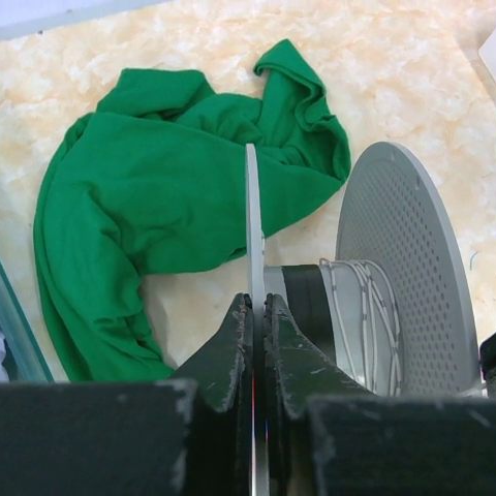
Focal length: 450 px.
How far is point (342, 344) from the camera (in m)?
0.185
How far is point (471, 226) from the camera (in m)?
0.406
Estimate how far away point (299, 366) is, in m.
0.087
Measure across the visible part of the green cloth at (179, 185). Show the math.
Physical span ≈ 31.0 cm
Endpoints: (48, 329), (299, 55)
Span in the image = √((299 − 48)² + (329 − 55)²) = 372 px
